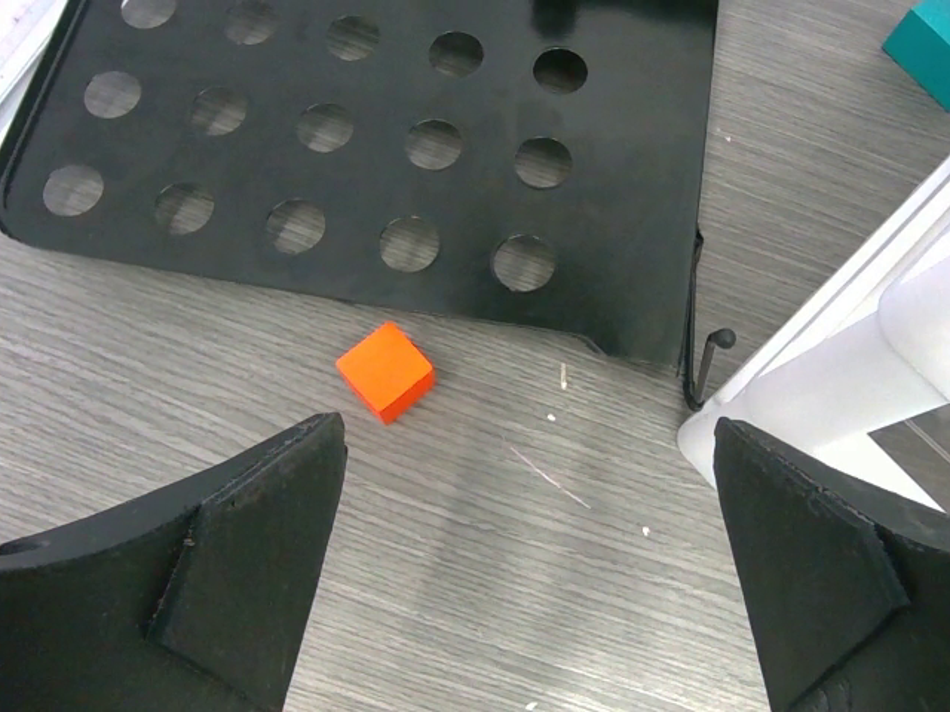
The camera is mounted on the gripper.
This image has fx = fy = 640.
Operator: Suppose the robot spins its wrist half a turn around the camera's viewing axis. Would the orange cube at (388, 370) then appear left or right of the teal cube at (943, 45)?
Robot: right
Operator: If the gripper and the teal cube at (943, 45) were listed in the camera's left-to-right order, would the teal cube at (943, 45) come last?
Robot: yes
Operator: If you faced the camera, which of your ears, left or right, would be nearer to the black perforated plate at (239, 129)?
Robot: right
